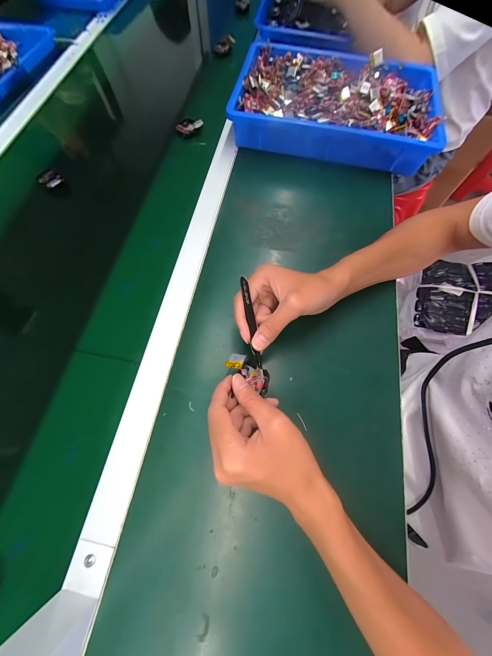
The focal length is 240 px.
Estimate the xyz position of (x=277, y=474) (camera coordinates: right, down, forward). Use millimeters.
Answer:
(27, 125, 205)

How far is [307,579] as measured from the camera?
23.2cm

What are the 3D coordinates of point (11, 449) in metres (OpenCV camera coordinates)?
(-0.616, 0.321, 0.631)

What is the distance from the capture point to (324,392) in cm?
31.4

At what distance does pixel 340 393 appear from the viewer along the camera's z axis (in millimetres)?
313

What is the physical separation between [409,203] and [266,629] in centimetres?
116.8

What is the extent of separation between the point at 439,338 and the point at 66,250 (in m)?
2.365

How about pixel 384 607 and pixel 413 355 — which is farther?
pixel 413 355

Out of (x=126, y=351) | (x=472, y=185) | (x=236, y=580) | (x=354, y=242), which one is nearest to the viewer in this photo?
(x=236, y=580)

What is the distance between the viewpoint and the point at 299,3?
1.878 feet

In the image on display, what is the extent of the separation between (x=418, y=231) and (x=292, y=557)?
41.7 centimetres

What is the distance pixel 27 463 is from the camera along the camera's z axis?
0.272 metres

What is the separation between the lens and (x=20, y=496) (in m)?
0.260

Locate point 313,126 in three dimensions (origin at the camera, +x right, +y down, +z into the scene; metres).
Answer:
(0.113, -0.337, 0.400)

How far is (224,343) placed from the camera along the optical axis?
32.9cm

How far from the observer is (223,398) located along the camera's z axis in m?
0.237

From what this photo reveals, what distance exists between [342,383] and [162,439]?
237 mm

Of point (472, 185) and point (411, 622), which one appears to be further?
point (472, 185)

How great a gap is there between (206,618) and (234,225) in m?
0.480

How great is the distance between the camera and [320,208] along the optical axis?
0.426 m

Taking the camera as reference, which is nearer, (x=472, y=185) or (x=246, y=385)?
(x=246, y=385)

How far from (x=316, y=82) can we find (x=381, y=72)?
120 millimetres

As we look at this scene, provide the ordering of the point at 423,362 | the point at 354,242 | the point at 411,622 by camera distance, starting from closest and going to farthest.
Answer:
the point at 411,622 → the point at 354,242 → the point at 423,362
